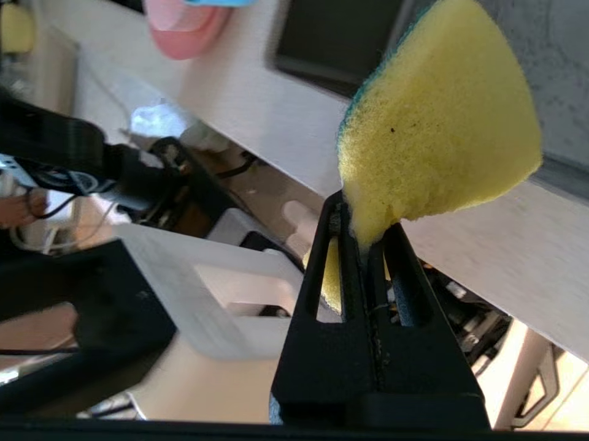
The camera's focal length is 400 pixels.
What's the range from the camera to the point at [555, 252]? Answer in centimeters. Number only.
27.3
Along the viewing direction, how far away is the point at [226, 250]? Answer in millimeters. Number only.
391
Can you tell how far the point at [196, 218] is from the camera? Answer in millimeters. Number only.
592
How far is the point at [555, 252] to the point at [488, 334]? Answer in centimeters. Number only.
82.2
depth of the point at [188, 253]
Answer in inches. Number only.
13.0
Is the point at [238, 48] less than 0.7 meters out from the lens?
yes
